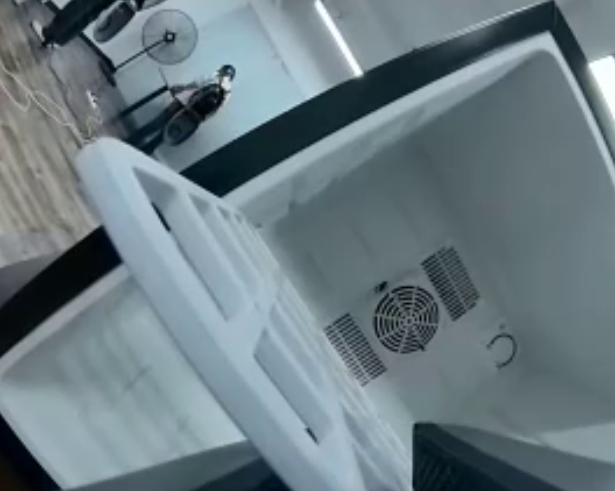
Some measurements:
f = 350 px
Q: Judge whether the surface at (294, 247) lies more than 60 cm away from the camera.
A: Nope
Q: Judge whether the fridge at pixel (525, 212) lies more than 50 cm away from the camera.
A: Nope
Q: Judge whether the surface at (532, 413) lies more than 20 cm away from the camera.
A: Yep
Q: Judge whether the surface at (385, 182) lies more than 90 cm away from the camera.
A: Nope
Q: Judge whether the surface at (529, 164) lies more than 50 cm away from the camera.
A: Nope
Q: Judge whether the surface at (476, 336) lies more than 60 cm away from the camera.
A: Nope
